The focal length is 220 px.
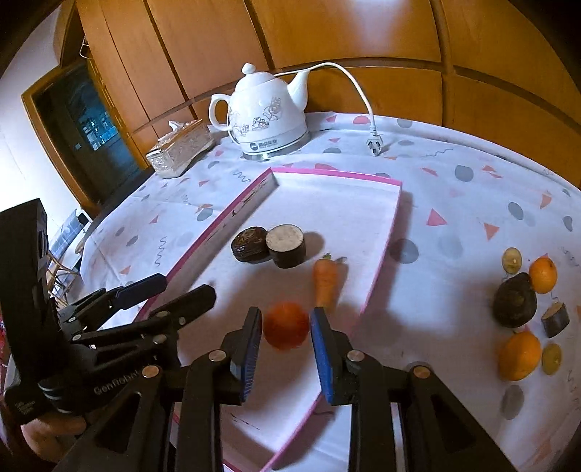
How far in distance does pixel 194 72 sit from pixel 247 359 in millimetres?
780

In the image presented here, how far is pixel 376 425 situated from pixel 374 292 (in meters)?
0.144

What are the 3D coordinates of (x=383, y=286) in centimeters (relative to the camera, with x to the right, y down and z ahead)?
(8.5, 2.9, 17.9)

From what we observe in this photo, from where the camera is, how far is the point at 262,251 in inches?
8.68

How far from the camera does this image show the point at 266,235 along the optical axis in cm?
21.3

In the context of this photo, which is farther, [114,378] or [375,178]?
[375,178]

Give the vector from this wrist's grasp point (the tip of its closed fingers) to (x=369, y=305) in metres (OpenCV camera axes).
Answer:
(0.068, 0.007, 0.042)

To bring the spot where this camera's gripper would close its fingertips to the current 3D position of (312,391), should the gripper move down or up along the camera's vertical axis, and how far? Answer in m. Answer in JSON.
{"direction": "down", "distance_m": 0.063}

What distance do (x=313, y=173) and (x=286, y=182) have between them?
4.9 centimetres

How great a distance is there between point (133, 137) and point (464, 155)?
157.3 centimetres

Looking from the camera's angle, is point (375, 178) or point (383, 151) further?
point (383, 151)

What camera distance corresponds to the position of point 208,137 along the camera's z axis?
55.6 cm

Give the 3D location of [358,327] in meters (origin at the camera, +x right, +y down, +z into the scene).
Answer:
(0.057, 0.059, 0.163)

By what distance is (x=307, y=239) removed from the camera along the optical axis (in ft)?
0.775

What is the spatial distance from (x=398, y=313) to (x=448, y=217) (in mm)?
140

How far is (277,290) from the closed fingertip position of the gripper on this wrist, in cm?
7.5

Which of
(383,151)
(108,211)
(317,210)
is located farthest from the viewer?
(108,211)

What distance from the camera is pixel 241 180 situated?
0.371 metres

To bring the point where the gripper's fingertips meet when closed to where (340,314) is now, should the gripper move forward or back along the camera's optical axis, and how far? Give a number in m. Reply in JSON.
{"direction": "forward", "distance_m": 0.043}

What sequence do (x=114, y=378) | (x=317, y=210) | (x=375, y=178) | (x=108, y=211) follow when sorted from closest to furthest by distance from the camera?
(x=114, y=378), (x=375, y=178), (x=317, y=210), (x=108, y=211)

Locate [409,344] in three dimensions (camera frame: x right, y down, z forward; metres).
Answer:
(0.094, 0.071, 0.142)

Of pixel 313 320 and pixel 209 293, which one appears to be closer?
pixel 313 320

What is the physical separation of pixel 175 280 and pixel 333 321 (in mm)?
170

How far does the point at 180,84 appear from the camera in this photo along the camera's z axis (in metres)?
0.546

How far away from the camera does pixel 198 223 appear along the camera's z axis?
32.5 cm

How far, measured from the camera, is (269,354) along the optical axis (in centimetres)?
16.6

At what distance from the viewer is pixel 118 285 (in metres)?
0.286
